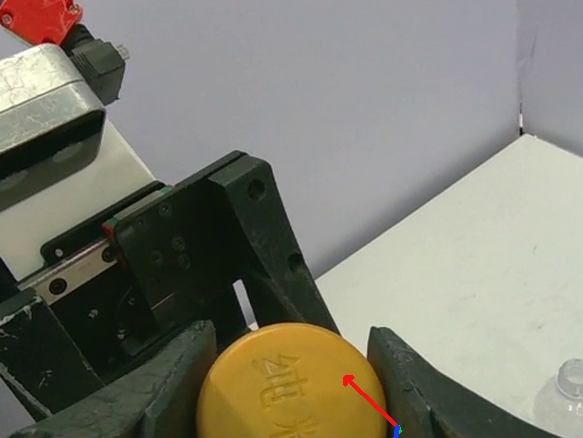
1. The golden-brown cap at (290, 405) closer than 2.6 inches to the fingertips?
yes
